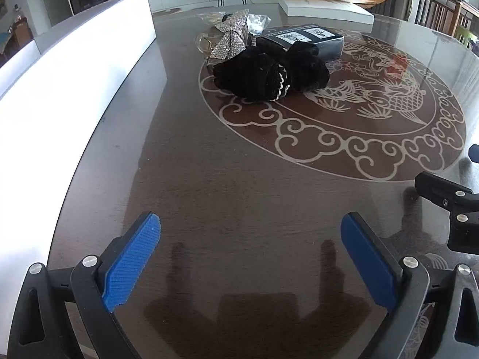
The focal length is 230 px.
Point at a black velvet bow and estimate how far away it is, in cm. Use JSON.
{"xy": [258, 76], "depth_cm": 18.1}
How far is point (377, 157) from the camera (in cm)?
16.1
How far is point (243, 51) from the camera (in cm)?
18.8
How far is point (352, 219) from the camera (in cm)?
10.0
